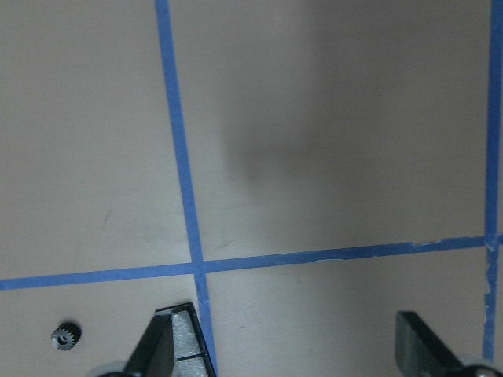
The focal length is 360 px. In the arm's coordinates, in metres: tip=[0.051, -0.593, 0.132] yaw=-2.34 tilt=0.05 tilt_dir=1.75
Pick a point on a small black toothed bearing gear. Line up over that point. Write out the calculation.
Small black toothed bearing gear: pixel (65, 337)
Where the gripper would land: (275, 234)
Offset right in the image ≈ -0.185 m
Offset up in the image ≈ -0.092 m
Image right, in the arm's axes = (cos(yaw), sin(yaw)) = (cos(-2.34), sin(-2.34)) = (-0.696, -0.718)
Image up, in the arm's axes = (-sin(yaw), cos(yaw)) = (0.718, -0.696)
Move = offset right × image right + offset up × image up = -0.185 × (-0.696, -0.718) + (-0.092) × (0.718, -0.696) = (0.063, 0.197) m
Goal = tip + move = (0.051, -0.593) + (0.063, 0.197) = (0.114, -0.396) m
Distance to move = √(0.063² + 0.197²) = 0.207 m
Lined up before the move (within 0.02 m)? 0.207 ≥ 0.02, so no
